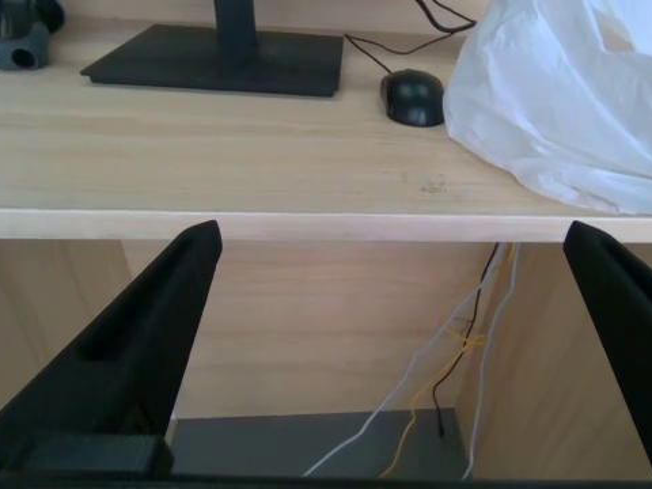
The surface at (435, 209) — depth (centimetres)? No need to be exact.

about 26 cm

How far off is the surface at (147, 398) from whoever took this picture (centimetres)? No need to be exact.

about 9 cm

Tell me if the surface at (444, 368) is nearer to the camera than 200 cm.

yes

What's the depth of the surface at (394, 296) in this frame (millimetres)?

about 916 mm

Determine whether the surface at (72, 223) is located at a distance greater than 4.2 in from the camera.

yes

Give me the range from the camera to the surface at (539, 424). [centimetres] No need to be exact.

about 74 cm

